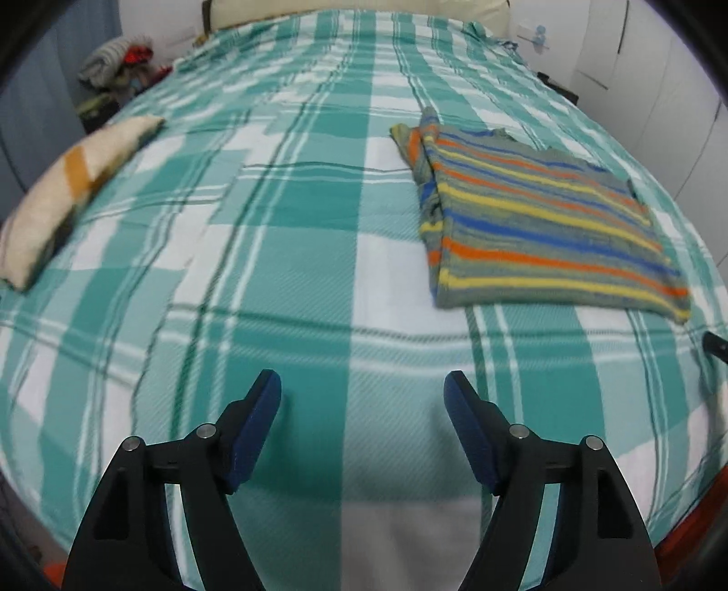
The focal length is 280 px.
Taking depth into account, what's the distance between the point at (518,317) and the small striped sweater located at (541,218)?
12.6 cm
Camera-to-small striped sweater located at (541,218) range?
22.9 cm
I need to know if the point at (316,524) is closer than 5 cm to the camera.
no
Could you estimate how far the point at (360,343) is from the camera?
16.6 cm
